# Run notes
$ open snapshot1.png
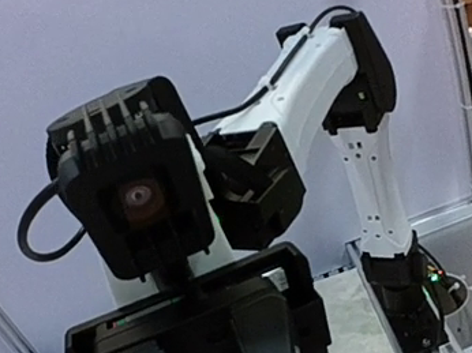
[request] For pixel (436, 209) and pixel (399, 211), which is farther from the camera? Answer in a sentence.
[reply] Of pixel (436, 209) and pixel (399, 211), the camera is farther from pixel (436, 209).
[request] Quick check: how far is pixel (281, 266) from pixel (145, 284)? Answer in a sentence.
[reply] Going straight from pixel (281, 266) to pixel (145, 284) covers 5.4 cm.
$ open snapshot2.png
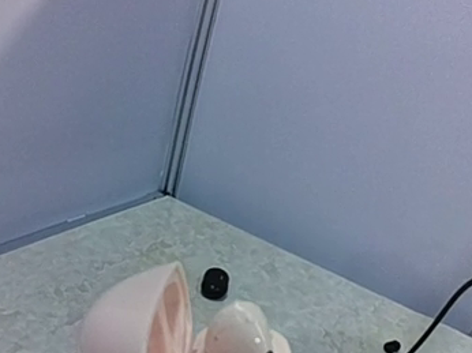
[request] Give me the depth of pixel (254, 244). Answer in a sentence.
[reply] The photo places pixel (254, 244) at a depth of 87.5 cm.
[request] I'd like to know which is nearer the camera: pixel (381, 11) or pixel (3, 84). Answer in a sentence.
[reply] Out of pixel (381, 11) and pixel (3, 84), closest to the camera is pixel (3, 84).
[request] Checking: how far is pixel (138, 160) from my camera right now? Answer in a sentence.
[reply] From the viewpoint of this photo, pixel (138, 160) is 93.9 cm away.
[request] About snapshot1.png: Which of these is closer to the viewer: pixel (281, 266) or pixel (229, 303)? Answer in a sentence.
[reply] Of pixel (229, 303) and pixel (281, 266), the one nearer the lens is pixel (229, 303).
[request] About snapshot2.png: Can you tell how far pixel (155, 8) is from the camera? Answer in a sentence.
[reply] Pixel (155, 8) is at a depth of 81.5 cm.
